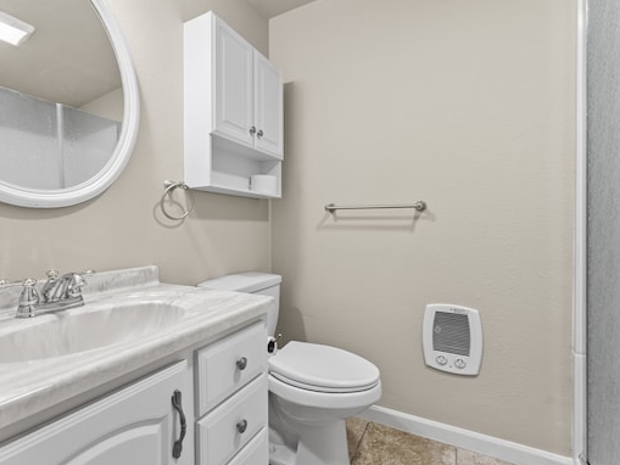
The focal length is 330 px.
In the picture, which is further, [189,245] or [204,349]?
[189,245]

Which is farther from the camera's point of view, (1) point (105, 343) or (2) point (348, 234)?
(2) point (348, 234)

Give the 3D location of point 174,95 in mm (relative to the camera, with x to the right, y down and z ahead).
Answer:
(-560, -564, 1325)

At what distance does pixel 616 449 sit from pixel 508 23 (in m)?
1.61

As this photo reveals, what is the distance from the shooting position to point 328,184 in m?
1.82

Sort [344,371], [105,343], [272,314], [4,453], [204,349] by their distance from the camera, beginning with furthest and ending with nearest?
[272,314] > [344,371] > [105,343] > [204,349] > [4,453]

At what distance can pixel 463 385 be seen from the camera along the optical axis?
1562 mm

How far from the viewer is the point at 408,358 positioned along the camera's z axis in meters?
1.66

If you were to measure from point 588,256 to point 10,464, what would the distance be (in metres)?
1.70

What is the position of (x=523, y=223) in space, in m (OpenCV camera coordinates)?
(0.89, -0.04, 1.46)

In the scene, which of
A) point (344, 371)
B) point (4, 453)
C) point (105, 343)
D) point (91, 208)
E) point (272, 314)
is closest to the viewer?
point (4, 453)

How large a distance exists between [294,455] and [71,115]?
153 centimetres

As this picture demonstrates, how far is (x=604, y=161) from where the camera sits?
119cm

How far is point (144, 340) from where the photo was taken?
1.93ft

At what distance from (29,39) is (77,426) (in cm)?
104

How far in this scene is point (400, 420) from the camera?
1.66 meters

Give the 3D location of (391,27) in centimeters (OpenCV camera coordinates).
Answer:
(40, -102, 168)

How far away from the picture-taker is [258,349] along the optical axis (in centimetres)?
92

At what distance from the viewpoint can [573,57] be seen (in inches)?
54.7

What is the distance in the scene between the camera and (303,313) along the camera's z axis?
189 centimetres

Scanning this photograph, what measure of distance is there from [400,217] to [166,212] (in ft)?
3.56

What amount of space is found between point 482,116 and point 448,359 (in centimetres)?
111

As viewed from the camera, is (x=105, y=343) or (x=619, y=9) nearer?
(x=105, y=343)
